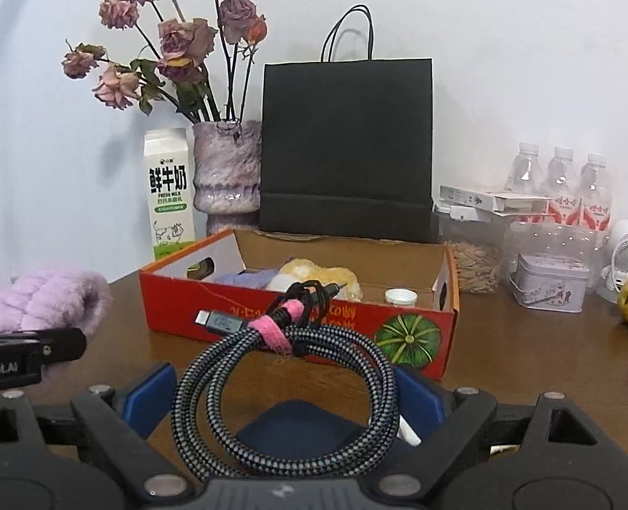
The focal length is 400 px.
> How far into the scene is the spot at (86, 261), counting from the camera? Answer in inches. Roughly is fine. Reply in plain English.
Somewhere near 36 inches.
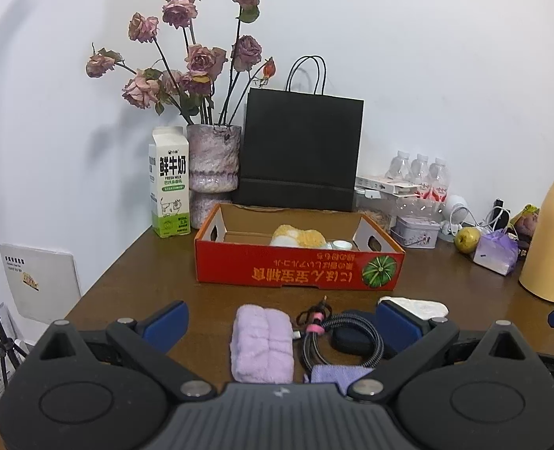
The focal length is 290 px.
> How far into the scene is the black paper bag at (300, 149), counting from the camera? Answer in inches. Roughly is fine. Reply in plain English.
Somewhere near 24 inches.
